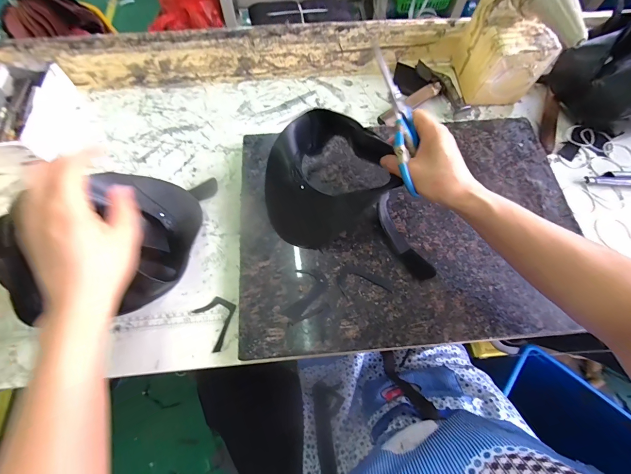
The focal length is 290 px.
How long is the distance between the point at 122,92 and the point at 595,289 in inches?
31.42

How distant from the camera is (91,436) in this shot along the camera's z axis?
0.738ft

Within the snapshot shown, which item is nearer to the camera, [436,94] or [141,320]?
[141,320]

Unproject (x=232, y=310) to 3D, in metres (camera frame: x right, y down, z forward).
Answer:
(-0.115, 0.102, 0.403)

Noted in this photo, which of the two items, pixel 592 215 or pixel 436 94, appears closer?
pixel 592 215

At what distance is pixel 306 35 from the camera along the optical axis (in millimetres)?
546

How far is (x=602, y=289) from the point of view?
0.272 metres

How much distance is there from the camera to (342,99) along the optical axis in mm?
568

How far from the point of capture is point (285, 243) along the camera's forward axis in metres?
0.417

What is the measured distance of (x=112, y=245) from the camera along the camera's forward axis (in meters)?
0.252

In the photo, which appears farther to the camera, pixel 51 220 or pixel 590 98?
pixel 590 98

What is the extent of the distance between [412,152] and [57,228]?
0.353 metres

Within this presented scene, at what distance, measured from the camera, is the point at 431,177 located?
32.8cm

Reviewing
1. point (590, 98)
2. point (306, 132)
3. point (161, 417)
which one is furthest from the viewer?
point (161, 417)

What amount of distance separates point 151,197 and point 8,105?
39.3 centimetres

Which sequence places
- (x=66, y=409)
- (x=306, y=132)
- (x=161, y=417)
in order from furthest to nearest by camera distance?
1. (x=161, y=417)
2. (x=306, y=132)
3. (x=66, y=409)

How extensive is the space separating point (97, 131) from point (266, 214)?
0.380 m

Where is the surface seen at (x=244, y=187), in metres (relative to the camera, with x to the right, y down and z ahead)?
(-0.111, -0.077, 0.457)

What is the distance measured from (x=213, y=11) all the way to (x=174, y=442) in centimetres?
208.0

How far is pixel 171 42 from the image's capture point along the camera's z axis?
535mm

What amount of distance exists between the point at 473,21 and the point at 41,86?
785 mm

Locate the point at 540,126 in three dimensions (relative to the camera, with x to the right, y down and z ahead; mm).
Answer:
(409, -200, 527)

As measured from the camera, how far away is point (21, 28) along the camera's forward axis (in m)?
1.403
